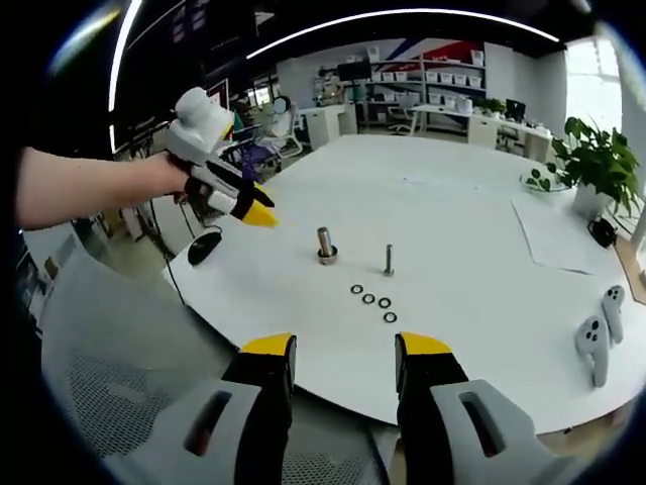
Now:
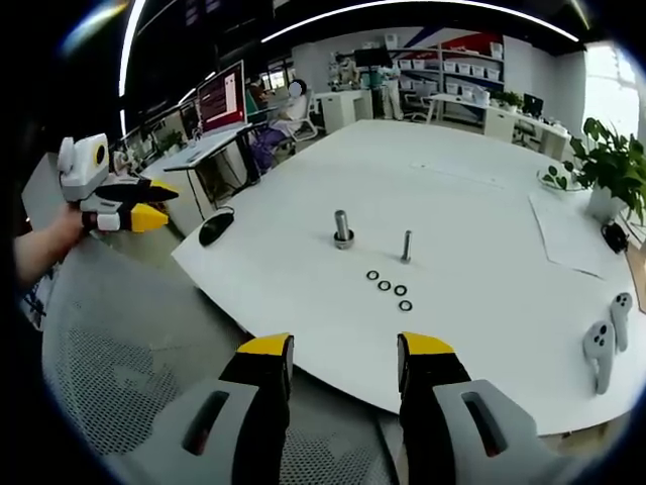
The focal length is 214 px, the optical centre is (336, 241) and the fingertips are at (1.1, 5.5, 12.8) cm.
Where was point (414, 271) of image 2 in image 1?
[397, 283]
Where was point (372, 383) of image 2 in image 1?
[366, 394]
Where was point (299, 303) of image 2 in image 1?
[287, 319]
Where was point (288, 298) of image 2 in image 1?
[276, 315]
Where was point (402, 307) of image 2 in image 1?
[387, 319]
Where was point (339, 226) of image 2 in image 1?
[322, 243]
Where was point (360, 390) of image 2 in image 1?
[354, 403]
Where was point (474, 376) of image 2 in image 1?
[471, 376]
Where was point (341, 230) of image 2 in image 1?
[324, 247]
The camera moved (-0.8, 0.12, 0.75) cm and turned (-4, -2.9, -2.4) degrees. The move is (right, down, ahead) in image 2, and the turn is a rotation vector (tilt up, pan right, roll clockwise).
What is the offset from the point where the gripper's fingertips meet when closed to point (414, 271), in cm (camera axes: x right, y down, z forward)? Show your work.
In image 1: (397, 283)
Lens distortion: small
Corrected for the turn = (397, 283) rotated by (4, 2.9, 2.4) degrees = (407, 271)
Parallax in x = 407 − 414 = -7 px, too small to triangulate
Estimated depth ≈ 31.2 cm
Right of the camera ≈ 11.9 cm
Down from the camera ≈ 4.5 cm
From the fingertips = (right, down, depth) − fingertips = (11.9, 4.5, 31.2) − (1.1, 5.5, 12.8) = (10.8, -1.0, 18.4) cm
Would the fingertips close on that exact spot? no
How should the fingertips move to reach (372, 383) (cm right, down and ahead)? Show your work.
In image 1: (366, 394)
Lens distortion: too large to triangulate
Estimated depth ≈ 20.4 cm
Right of the camera ≈ 4.1 cm
Down from the camera ≈ 16.3 cm
From the fingertips = (right, down, depth) − fingertips = (4.1, 16.3, 20.4) − (1.1, 5.5, 12.8) = (3.0, 10.8, 7.6) cm
Would the fingertips close on that exact spot? no
